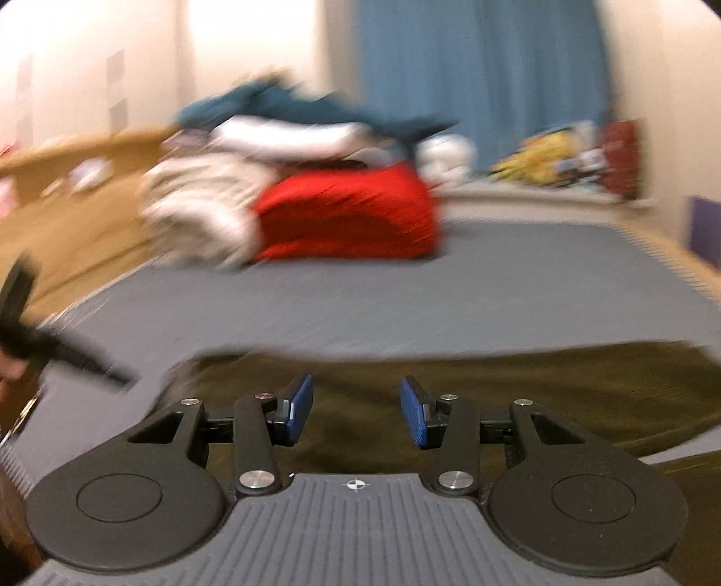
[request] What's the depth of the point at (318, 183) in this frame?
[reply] Approximately 88.3 centimeters.
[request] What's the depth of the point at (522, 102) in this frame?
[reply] Approximately 144.9 centimeters.
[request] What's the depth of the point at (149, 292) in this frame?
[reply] Approximately 98.5 centimeters.
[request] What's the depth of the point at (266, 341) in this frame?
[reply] Approximately 62.3 centimeters.
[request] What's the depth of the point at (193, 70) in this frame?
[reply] Approximately 129.7 centimeters.
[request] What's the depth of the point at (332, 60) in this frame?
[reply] Approximately 129.9 centimeters.
